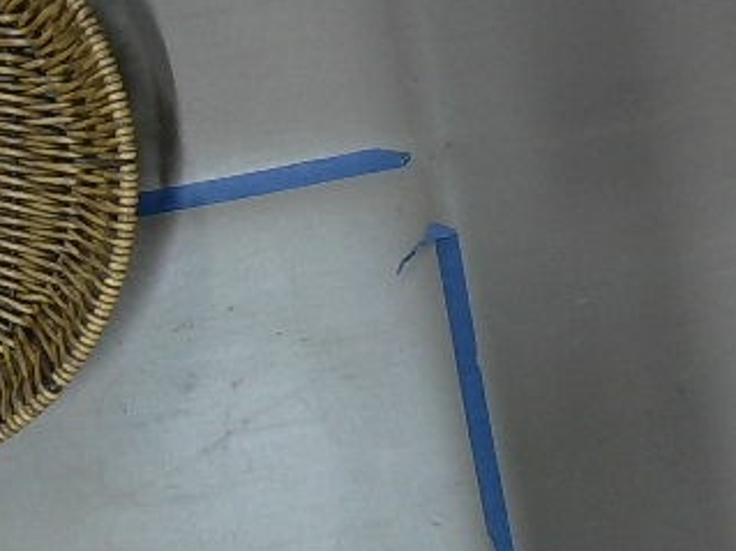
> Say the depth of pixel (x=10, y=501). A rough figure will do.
0.47 meters
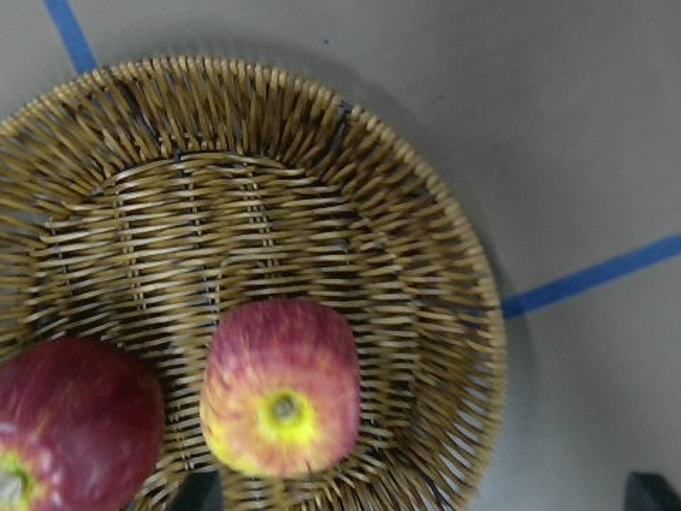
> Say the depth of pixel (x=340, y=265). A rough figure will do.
0.30 meters
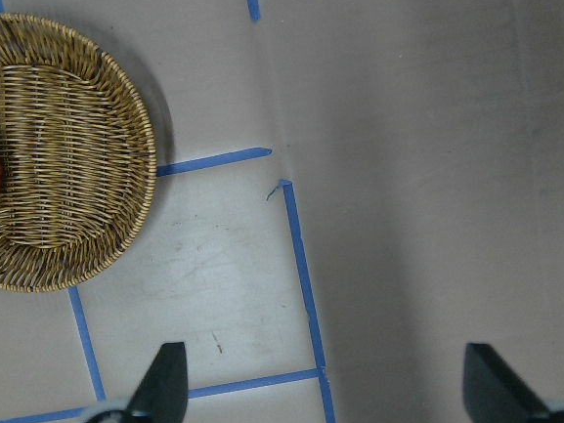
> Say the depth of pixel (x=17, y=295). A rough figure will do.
0.47 meters
